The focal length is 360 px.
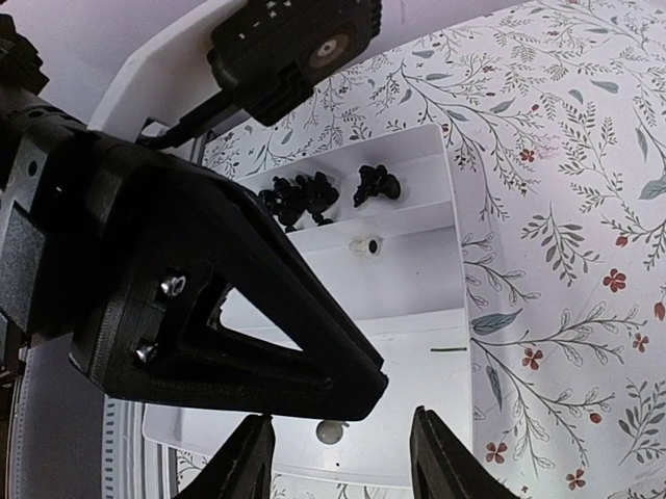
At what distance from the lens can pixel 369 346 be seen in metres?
0.10

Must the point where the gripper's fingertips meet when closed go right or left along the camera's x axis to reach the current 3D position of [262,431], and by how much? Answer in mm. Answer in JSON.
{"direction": "left", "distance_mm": 21}

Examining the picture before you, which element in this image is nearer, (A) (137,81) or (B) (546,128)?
(A) (137,81)

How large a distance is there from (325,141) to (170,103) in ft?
0.98

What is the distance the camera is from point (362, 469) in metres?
0.20

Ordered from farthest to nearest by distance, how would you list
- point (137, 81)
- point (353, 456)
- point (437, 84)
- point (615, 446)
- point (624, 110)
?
1. point (437, 84)
2. point (624, 110)
3. point (353, 456)
4. point (615, 446)
5. point (137, 81)

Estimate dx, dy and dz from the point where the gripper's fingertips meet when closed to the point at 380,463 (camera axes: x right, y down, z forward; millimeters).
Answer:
(28, 87, 105)

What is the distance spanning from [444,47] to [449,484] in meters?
0.46

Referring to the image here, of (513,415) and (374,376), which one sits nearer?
(374,376)

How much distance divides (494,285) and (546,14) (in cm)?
39.0

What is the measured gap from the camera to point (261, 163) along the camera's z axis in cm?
41.8

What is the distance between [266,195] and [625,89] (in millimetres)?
383

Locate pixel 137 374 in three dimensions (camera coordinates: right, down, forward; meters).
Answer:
(-0.051, 0.033, 0.079)

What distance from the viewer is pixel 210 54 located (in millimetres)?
89

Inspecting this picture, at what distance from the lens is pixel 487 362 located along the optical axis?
0.668ft

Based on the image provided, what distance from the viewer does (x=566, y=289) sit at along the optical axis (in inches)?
7.88

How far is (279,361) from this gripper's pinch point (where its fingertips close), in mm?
27

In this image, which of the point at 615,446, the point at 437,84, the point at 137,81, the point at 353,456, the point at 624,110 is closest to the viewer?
the point at 137,81

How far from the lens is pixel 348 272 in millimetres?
282

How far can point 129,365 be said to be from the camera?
3.05 inches

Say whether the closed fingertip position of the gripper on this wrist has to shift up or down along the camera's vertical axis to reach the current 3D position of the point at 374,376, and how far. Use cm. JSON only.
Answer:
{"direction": "up", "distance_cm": 1.7}

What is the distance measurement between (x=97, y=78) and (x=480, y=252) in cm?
61.8

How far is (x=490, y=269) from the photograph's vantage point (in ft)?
0.76

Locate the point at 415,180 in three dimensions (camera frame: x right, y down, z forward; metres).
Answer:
(0.070, -0.058, 0.298)

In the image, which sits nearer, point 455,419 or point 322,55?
point 322,55

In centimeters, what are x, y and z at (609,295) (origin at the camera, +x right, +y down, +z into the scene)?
(18.0, 3.2, 18.3)

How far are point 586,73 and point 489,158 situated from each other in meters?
0.16
